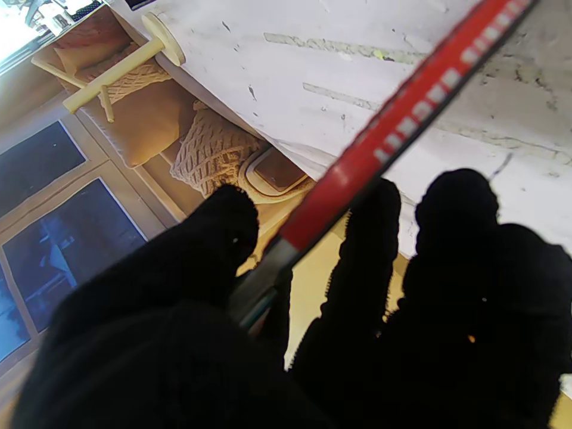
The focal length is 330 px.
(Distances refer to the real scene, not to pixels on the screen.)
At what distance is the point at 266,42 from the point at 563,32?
23.9 centimetres

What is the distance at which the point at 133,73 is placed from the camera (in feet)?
2.807

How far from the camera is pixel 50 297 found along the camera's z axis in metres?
0.564

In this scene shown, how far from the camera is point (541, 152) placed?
6.58 inches

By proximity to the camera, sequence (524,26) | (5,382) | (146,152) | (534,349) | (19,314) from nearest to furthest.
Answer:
(534,349), (524,26), (5,382), (19,314), (146,152)

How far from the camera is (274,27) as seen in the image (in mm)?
275

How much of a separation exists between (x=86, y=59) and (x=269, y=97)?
83.8 cm

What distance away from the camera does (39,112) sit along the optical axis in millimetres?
891

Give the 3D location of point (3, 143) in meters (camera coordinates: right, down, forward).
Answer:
(-0.704, -0.176, 0.844)

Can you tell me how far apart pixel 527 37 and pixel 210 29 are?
32.9 centimetres

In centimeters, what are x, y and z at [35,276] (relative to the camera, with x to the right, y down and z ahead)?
(-44.5, 11.1, 59.7)

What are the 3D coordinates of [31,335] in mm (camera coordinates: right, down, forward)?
(-406, 194, 535)

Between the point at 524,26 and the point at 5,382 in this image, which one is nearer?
the point at 524,26

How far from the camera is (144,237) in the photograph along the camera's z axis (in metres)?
0.583

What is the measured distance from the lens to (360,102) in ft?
0.844

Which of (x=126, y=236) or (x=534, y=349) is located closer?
(x=534, y=349)

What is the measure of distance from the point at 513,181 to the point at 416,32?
10.9 cm

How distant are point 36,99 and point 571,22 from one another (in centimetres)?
116.3

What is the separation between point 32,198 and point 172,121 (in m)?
0.331

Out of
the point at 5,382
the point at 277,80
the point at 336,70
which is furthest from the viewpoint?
the point at 5,382

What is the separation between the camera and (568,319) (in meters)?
0.074

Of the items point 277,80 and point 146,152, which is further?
point 146,152

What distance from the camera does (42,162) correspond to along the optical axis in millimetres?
768
